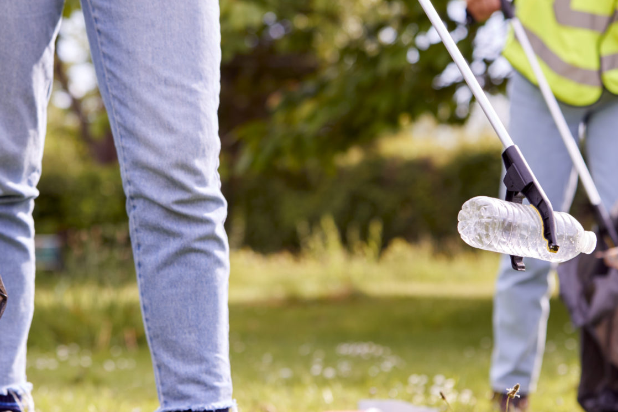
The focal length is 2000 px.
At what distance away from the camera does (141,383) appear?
8998 mm

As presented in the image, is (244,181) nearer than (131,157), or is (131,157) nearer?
(131,157)

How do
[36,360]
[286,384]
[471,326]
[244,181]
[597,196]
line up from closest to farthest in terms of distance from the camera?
[597,196]
[286,384]
[36,360]
[471,326]
[244,181]

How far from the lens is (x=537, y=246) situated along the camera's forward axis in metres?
3.59

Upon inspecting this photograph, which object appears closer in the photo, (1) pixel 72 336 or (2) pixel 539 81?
(2) pixel 539 81

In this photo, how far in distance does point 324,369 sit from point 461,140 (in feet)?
75.5

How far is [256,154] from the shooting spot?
15.5m

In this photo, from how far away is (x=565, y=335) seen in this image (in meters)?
14.7

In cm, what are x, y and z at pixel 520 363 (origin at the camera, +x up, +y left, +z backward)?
(-52, -70, -662)

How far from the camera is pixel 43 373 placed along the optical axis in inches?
408

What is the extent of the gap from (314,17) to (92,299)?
11.4 metres

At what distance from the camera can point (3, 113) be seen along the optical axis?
3.98 metres

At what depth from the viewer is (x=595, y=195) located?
6087 millimetres

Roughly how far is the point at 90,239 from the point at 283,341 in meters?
1.62

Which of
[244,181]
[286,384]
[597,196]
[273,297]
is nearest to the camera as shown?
[597,196]

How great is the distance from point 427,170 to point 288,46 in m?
12.0

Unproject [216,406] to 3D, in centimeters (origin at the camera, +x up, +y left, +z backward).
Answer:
(-38, 17, -377)

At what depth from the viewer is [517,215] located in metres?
3.47

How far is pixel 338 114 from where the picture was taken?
563 inches

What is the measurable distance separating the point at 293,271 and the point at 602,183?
17.2m

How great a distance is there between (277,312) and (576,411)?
1197 cm

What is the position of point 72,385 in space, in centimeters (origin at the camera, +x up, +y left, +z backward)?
(-82, 108, -914)

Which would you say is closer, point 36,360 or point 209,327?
point 209,327
